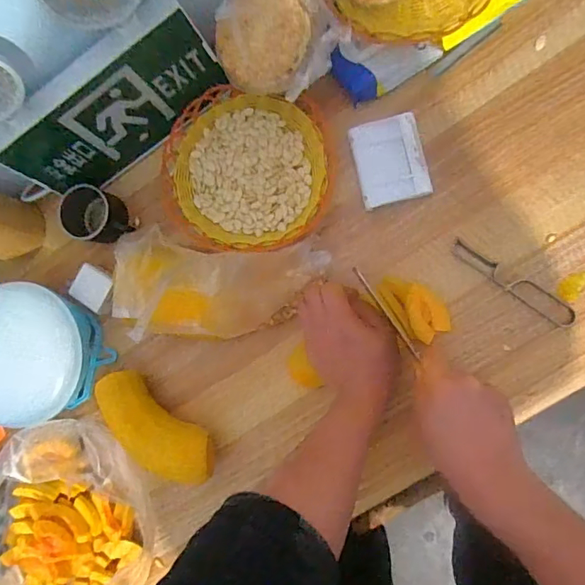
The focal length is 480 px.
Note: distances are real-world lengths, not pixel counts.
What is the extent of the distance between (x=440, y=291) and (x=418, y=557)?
1.026m

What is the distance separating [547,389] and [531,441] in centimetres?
81.0

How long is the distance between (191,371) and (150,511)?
0.184 meters

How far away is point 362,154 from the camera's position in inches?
22.26

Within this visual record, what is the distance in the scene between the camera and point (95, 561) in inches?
24.19

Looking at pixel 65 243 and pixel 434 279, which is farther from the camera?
pixel 65 243

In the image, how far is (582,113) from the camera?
53.3cm

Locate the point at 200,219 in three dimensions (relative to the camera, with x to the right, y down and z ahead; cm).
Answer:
(-11.5, -9.1, 59.1)

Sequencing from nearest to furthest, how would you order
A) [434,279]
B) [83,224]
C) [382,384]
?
[382,384] < [434,279] < [83,224]

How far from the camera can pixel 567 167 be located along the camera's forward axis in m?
0.537

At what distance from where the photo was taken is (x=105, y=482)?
0.581 meters

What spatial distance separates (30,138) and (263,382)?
0.390 meters

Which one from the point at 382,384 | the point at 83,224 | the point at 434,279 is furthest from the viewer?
the point at 83,224

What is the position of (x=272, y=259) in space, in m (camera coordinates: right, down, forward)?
(-0.021, -0.035, 0.504)

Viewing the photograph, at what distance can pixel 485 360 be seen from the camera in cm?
54.0

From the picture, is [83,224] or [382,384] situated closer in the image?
[382,384]

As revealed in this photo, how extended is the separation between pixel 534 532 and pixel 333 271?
0.325 metres

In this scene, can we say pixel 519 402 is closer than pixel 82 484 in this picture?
Yes

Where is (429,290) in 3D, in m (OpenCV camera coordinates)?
(0.159, -0.002, 0.551)

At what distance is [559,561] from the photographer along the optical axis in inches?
14.16

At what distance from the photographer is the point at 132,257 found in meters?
0.492

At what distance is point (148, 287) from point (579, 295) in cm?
46.8

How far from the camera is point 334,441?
1.356 feet
